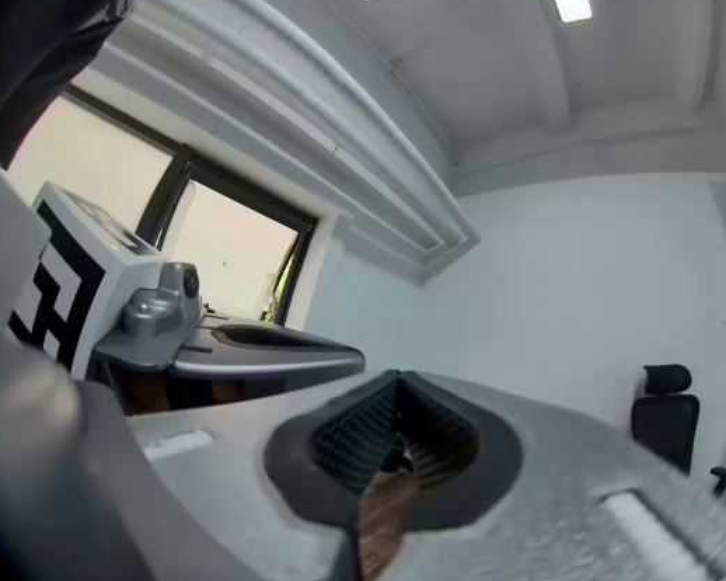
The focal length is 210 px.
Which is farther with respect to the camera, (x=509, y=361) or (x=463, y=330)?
(x=463, y=330)

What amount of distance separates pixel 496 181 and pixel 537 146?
1.812 ft

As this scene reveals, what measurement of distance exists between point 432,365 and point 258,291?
1474mm

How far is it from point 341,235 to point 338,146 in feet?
1.842

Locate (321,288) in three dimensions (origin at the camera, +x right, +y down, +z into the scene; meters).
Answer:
(-0.256, -0.011, 1.313)

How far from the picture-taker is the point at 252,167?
111.1cm

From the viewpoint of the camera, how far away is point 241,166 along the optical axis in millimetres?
1121

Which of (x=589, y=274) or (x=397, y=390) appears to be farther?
(x=589, y=274)

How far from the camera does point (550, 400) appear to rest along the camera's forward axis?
0.948 meters

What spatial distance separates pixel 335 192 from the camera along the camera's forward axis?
133.9cm

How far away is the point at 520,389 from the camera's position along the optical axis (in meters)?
1.106

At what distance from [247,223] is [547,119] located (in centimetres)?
286.7

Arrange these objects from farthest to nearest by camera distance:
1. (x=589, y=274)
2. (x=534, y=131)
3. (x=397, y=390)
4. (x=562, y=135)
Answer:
1. (x=534, y=131)
2. (x=562, y=135)
3. (x=589, y=274)
4. (x=397, y=390)

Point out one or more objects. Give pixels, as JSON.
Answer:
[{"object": "window", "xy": [222, 257]}]

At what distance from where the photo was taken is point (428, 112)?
1.711m

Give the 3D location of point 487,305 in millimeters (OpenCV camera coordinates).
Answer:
(928, 127, 1434)

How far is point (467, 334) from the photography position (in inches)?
58.93

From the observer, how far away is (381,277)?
5.372 feet
